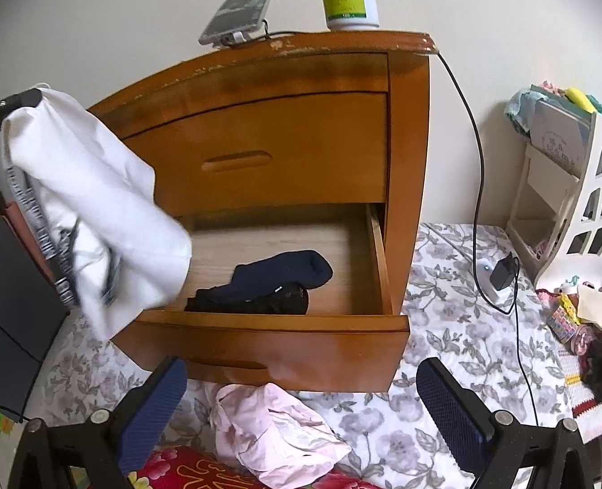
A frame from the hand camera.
Q: Where in the image do you see the dark blue garment, and how far from the camera (in mm)? If it isn't there, say "absent".
A: [290, 270], 386 millimetres
Q: Depth to the spot at pixel [376, 47], please. I need it in mm. Number only.
A: 211
Q: Where in the image do you see a pink cloth, and how far from the camera (in mm)? If it isn't there, say "absent".
A: [276, 437], 255 millimetres
Q: Give the 3D distance separating the spot at pixel [314, 341] and the black garment at [253, 304]. I need it in mm. Number only. If it isn't there, say "absent".
A: 139
